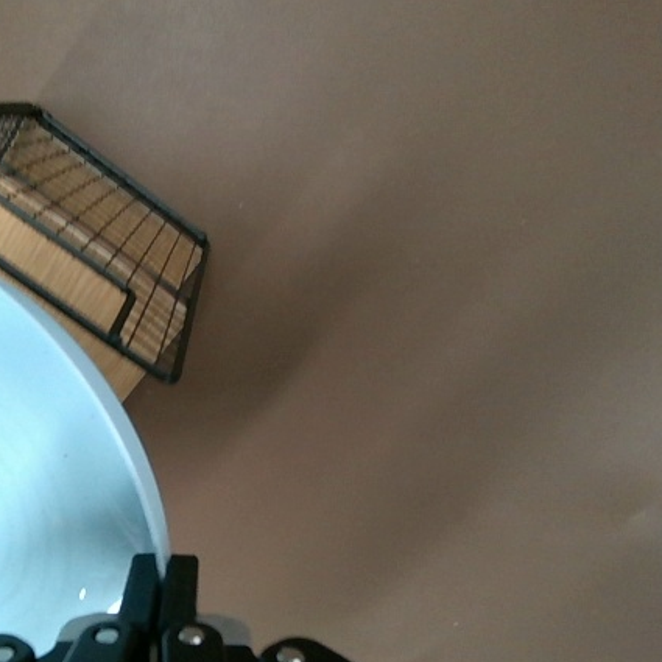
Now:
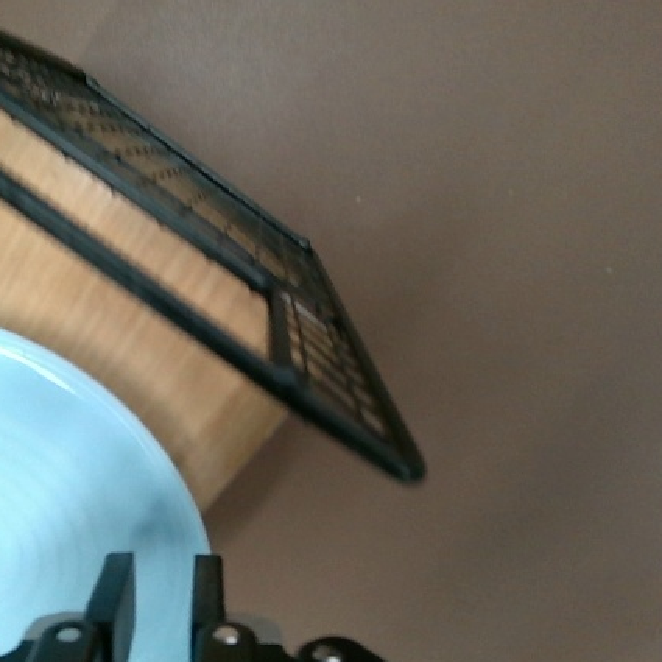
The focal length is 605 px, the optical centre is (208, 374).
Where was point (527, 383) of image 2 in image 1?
[363, 339]
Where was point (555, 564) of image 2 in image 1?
[389, 470]
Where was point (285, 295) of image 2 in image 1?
[147, 289]
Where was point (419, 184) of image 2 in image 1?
[283, 195]
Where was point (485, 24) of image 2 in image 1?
[325, 85]
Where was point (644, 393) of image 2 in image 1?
[444, 347]
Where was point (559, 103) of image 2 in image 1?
[378, 142]
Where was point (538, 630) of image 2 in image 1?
[379, 518]
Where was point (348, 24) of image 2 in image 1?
[230, 80]
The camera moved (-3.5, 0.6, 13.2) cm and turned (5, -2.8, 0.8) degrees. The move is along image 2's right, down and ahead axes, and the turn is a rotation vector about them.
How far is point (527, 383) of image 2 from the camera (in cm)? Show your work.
Same point in image 1: (363, 339)
Lens distortion: small
With the camera's turn undone = (363, 339) rotated by (-5, 2.8, -0.8) degrees = (395, 389)
Shift in x = 395 − 527 = -132 px
Pixels from centre = 395 − 208 = 187 px
Depth = (focal length × move right − pixels from centre × move ahead) / shift = (605 × (-3.5) − 187 × 13.2) / (-132) = (-2117.5 − 2468.4) / (-132) = -4585.9 / (-132) = 34.7 cm
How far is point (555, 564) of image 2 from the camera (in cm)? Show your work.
Same point in image 1: (389, 470)
Lens distortion: small
With the camera's turn undone = (389, 470) rotated by (-5, 2.8, -0.8) degrees = (427, 524)
Shift in x = 427 − 555 = -128 px
Pixels from centre = 427 − 208 = 219 px
Depth = (focal length × move right − pixels from centre × move ahead) / shift = (605 × (-3.5) − 219 × 13.2) / (-128) = (-2117.5 − 2890.8) / (-128) = -5008.3 / (-128) = 39.1 cm
